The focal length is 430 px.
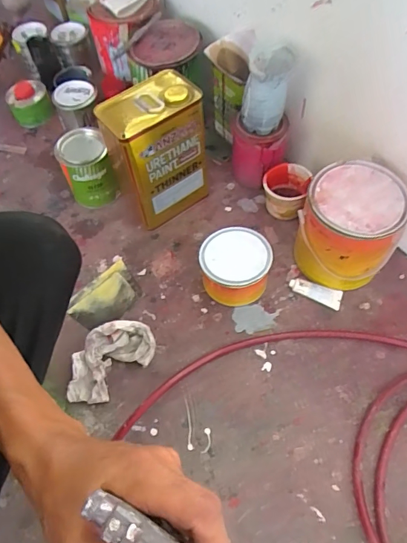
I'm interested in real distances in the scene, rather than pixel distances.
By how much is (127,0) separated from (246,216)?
648 mm

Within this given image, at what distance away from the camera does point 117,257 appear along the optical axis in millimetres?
848

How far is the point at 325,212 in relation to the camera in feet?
2.204

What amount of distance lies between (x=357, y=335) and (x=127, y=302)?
1.342ft

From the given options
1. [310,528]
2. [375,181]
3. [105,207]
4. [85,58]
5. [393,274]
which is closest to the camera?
[310,528]

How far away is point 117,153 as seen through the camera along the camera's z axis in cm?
80.9

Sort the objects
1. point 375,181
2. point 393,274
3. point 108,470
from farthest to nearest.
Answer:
point 393,274 → point 375,181 → point 108,470

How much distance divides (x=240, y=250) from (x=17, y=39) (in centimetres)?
95.2

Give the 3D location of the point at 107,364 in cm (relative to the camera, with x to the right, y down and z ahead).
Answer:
(-16.0, 15.6, 70.8)

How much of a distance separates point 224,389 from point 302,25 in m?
0.620

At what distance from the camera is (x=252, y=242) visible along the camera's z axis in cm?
74.2

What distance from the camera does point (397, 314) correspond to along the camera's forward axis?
747 mm

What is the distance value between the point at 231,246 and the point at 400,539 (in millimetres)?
484

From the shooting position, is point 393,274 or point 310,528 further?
point 393,274

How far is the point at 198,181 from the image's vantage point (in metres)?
0.851

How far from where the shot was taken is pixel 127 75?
3.488 feet

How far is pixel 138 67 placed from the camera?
0.879 meters

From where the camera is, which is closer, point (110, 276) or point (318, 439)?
point (318, 439)

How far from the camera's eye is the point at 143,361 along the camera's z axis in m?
0.709

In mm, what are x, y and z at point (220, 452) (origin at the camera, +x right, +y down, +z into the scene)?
(25, 273, 644)

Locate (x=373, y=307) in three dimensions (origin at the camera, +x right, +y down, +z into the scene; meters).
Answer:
(0.297, 0.063, 0.756)

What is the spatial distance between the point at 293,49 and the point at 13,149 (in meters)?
0.720

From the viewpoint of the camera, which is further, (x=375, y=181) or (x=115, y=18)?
(x=115, y=18)
